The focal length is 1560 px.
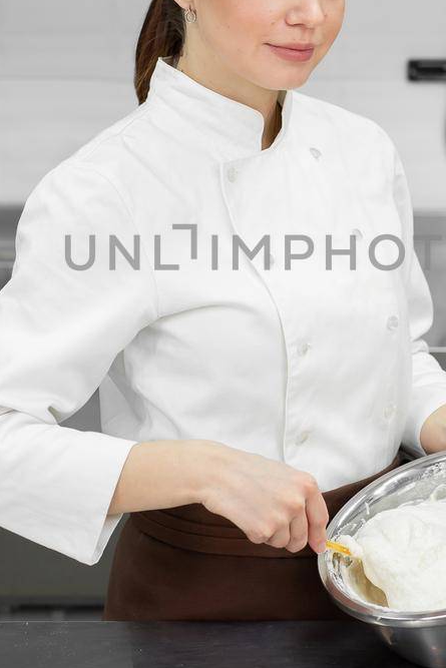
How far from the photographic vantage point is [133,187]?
1.59 meters

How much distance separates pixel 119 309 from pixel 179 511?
0.81 ft

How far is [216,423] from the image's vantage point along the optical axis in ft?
5.36

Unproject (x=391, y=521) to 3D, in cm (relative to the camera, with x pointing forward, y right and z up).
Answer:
(149, 16, -18)

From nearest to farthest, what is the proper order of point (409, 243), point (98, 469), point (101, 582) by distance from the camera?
point (98, 469)
point (409, 243)
point (101, 582)

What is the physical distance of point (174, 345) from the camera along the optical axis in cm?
161

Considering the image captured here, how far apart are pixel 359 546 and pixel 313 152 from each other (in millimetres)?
471

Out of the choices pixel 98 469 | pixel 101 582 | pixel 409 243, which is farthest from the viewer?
pixel 101 582

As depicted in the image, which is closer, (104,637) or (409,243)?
(104,637)

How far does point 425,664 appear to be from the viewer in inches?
54.6

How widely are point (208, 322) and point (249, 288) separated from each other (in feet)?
0.18

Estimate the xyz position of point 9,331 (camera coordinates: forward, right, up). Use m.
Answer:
(1.52, -0.21, 0.00)

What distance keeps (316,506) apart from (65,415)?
30cm

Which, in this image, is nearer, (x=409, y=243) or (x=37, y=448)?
(x=37, y=448)

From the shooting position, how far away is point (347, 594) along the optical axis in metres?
1.37

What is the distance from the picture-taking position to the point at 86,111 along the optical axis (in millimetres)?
3143

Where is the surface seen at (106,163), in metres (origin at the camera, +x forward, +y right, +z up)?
(1.59, -0.12, 0.17)

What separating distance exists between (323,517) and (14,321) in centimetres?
37

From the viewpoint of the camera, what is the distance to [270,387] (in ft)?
5.34

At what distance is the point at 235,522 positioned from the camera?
4.54 ft

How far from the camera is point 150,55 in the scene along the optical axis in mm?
1720

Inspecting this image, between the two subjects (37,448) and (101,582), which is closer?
(37,448)

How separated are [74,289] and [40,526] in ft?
0.76
